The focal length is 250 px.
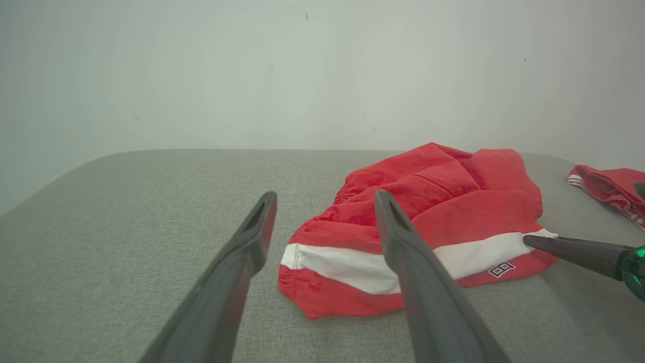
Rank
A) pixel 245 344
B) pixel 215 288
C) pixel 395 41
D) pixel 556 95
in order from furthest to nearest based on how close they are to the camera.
1. pixel 556 95
2. pixel 395 41
3. pixel 245 344
4. pixel 215 288

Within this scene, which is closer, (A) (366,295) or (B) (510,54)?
(A) (366,295)

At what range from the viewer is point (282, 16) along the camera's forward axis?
51.2 cm

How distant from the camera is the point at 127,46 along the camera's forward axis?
510 mm

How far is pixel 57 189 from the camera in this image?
13.76 inches

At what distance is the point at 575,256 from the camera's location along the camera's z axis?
0.668ft

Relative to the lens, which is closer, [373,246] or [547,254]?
[373,246]

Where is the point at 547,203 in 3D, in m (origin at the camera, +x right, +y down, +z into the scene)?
(0.337, 0.017, 0.352)

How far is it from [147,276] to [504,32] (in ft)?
2.751

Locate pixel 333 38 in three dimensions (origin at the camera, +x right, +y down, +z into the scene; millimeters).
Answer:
(24, -348, 543)

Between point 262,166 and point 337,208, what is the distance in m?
0.214

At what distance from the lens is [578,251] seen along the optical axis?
20.2 cm

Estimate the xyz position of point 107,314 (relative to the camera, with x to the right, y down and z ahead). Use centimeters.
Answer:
(-17.5, 10.0, 18.8)

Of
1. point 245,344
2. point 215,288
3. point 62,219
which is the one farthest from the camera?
point 62,219

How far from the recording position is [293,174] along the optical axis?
0.385 m

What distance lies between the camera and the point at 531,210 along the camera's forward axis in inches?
11.45

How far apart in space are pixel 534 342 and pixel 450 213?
0.129 metres

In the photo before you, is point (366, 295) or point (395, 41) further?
point (395, 41)

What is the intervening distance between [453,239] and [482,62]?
0.584 metres

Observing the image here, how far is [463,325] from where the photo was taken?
0.057 m

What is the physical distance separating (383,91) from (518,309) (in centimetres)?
53.8

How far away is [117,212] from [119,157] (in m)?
0.219

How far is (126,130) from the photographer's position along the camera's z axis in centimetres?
59.9
